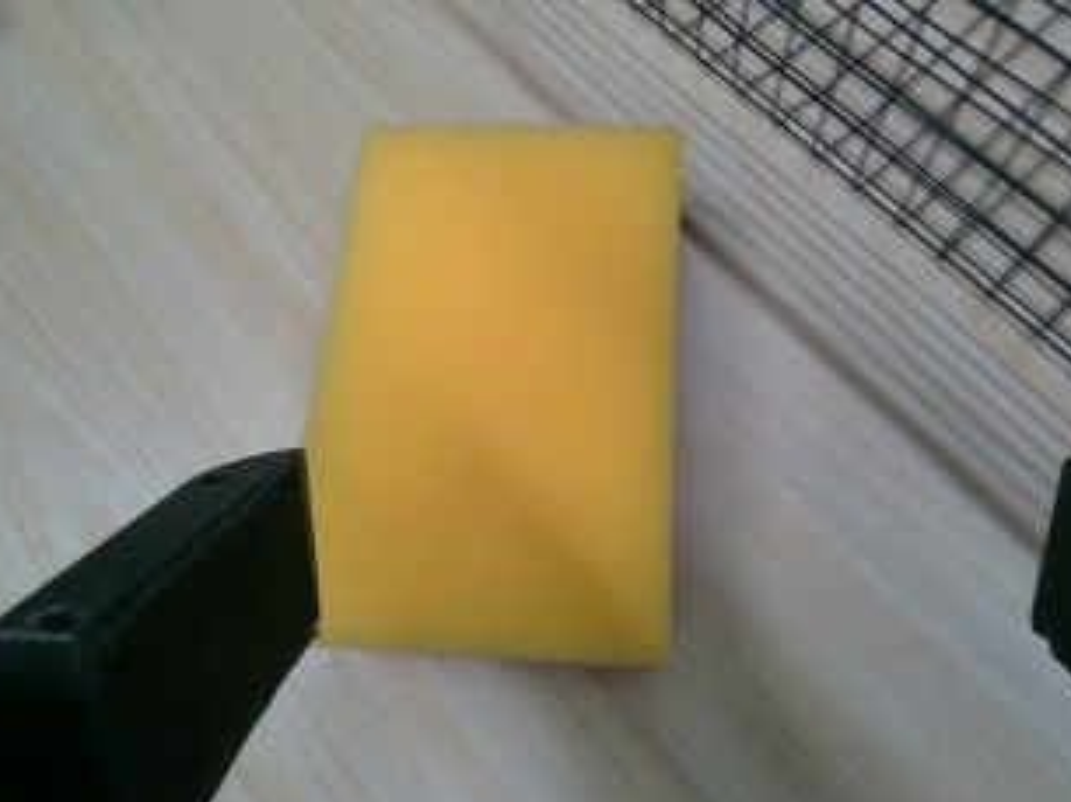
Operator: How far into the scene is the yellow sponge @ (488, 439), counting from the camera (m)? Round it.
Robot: about 0.14 m
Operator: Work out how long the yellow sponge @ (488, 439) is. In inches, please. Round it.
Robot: about 4 in
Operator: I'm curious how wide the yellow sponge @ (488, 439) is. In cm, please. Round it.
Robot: about 7 cm
